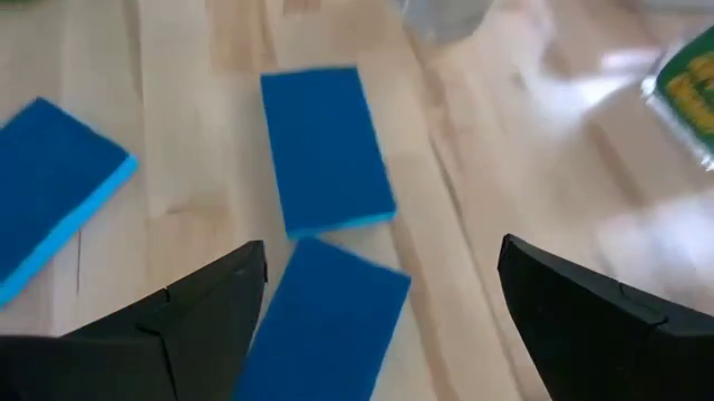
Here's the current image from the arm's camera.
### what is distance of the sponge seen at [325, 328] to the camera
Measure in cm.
18.0

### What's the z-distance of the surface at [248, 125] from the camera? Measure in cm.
22.8

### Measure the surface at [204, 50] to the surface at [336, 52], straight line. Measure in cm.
8.9

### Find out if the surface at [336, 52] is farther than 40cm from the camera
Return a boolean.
false

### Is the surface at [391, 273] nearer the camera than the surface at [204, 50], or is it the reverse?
surface at [391, 273]

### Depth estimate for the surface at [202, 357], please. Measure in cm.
7.0

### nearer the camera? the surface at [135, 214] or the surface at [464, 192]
surface at [135, 214]

